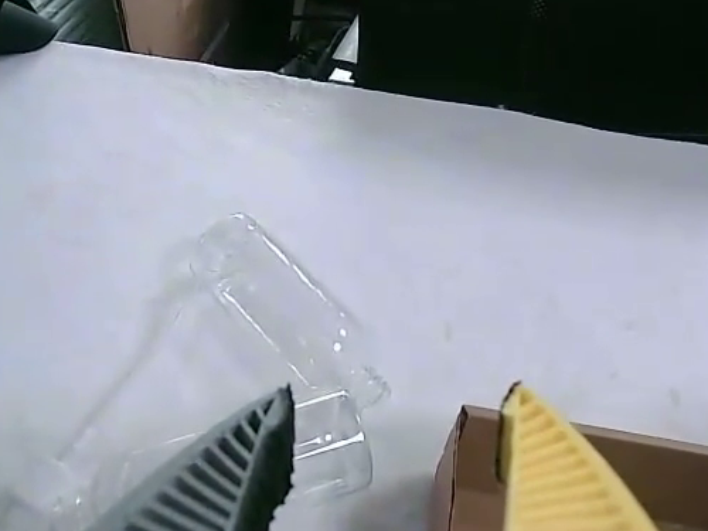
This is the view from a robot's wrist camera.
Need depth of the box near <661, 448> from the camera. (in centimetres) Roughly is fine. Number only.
22
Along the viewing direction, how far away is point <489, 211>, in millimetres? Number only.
373
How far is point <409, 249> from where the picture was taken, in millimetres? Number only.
345
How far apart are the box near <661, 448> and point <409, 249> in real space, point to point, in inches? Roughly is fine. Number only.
6
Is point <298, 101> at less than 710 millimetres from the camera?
Yes.
